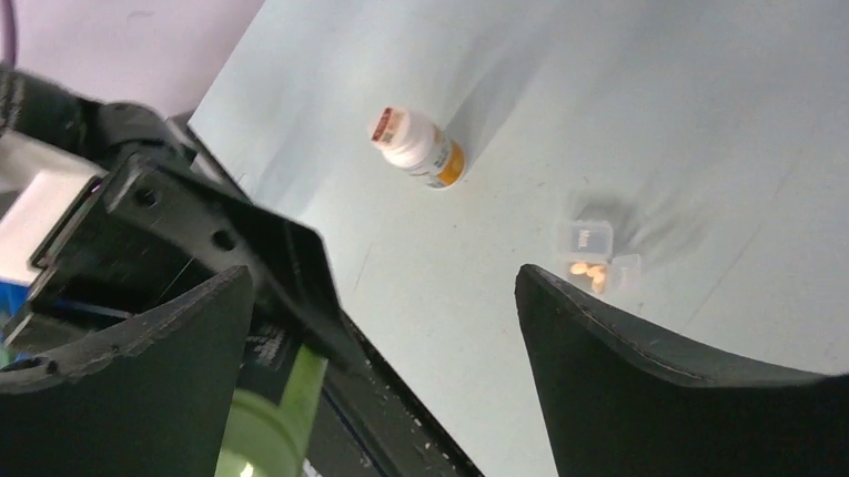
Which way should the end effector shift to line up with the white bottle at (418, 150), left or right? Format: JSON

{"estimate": "right"}

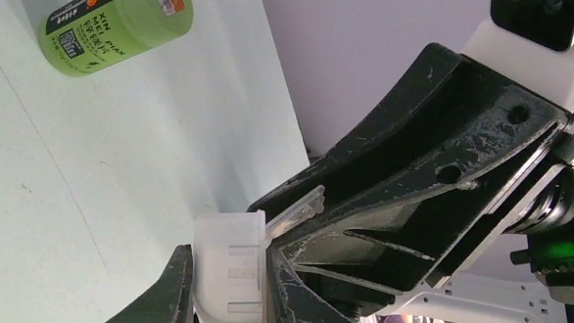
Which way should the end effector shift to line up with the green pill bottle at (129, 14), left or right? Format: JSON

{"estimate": "left"}

